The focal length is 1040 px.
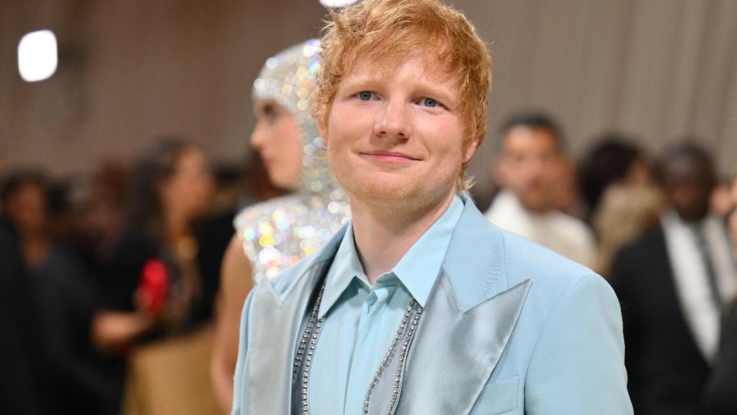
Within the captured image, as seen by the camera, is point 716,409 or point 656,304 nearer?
point 716,409

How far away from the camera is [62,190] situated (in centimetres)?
807

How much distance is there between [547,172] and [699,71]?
2867 mm

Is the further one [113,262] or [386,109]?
[113,262]

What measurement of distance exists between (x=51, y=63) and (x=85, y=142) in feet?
3.61

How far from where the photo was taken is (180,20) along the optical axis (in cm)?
1152

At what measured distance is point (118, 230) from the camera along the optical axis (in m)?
5.76

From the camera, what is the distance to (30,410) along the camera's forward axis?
13.0 ft

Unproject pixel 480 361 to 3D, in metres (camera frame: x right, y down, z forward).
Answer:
(0.15, 0.21, 1.43)

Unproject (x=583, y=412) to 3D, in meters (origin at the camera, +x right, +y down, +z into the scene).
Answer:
(0.29, 0.27, 1.39)

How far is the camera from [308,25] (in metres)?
10.2

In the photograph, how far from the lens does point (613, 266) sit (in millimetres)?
4624

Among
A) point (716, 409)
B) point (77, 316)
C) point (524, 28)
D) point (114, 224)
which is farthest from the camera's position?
point (524, 28)

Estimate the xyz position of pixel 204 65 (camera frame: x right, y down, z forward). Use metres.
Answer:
(-1.78, -1.54, 11.35)

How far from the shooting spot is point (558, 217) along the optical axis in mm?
4780

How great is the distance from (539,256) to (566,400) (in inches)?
8.8

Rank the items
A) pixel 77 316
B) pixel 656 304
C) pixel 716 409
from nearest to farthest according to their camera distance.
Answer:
pixel 716 409, pixel 656 304, pixel 77 316

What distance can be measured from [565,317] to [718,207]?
151 inches

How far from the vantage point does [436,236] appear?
158 cm

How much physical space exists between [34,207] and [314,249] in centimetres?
413

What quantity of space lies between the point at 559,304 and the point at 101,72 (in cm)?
1176

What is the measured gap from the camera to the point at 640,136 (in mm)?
7255

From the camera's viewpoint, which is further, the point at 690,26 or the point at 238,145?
the point at 238,145
